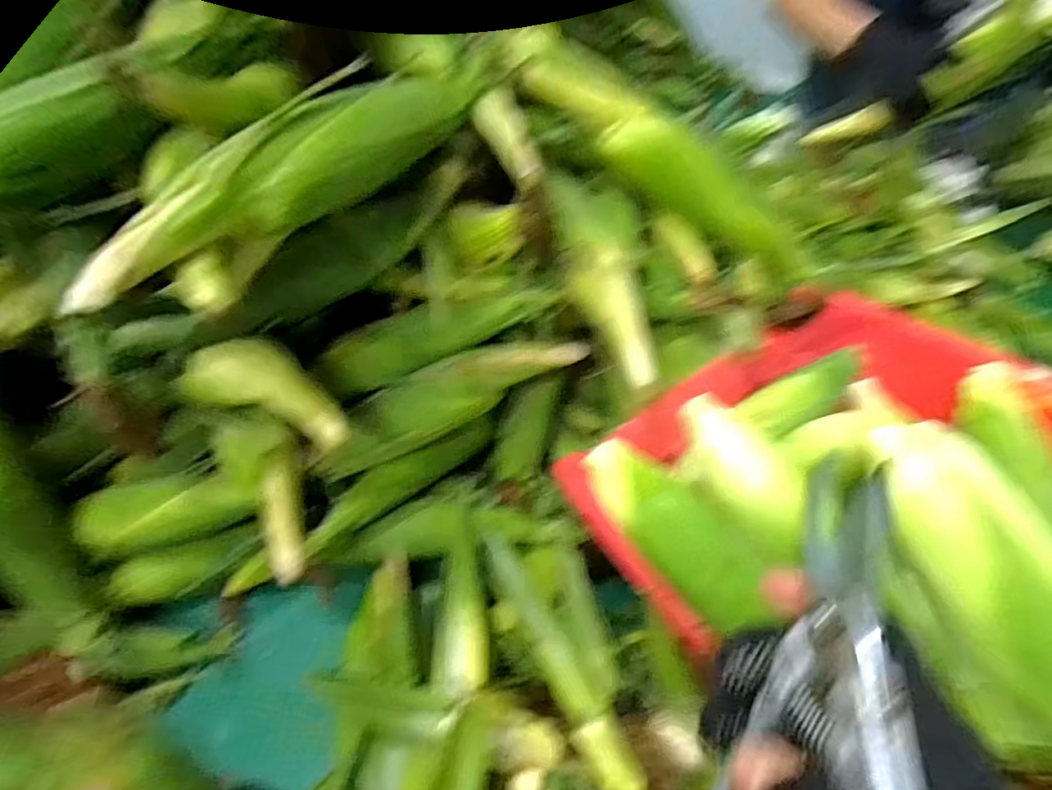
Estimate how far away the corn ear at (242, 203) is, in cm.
41.5
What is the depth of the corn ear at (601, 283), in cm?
52.3
